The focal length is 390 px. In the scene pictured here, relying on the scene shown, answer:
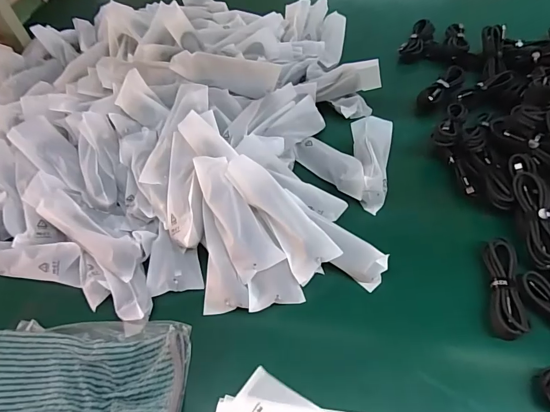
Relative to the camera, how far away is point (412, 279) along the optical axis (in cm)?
44.4

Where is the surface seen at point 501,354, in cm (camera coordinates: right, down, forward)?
(22.5, 14.8, 38.6)

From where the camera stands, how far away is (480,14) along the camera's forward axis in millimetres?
793

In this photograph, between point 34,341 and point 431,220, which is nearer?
point 34,341

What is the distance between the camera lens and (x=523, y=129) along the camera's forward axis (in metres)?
0.492

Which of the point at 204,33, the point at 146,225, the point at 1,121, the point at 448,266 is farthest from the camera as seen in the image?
the point at 204,33

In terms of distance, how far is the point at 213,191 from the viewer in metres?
0.454

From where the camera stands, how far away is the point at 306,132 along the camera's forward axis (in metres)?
0.577

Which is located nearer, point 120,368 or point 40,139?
point 120,368

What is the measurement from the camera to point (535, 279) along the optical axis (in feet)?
1.357

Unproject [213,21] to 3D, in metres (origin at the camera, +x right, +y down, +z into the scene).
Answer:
(-0.119, -0.358, 0.764)

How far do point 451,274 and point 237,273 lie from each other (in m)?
0.242

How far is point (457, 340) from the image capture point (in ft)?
1.302

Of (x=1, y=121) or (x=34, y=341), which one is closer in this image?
(x=34, y=341)

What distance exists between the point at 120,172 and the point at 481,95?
21.33 inches

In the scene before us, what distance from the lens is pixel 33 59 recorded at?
70.8 centimetres

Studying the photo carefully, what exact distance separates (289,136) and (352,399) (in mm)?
340

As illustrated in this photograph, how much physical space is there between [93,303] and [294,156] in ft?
1.042

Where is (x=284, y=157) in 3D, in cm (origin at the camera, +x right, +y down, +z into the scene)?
(1.4, -6.9, 55.3)

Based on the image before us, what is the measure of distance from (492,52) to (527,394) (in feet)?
1.704

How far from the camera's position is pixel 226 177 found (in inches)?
18.02

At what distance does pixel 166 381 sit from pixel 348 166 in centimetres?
32.9

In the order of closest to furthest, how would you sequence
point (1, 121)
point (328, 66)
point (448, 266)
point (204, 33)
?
point (448, 266), point (1, 121), point (328, 66), point (204, 33)
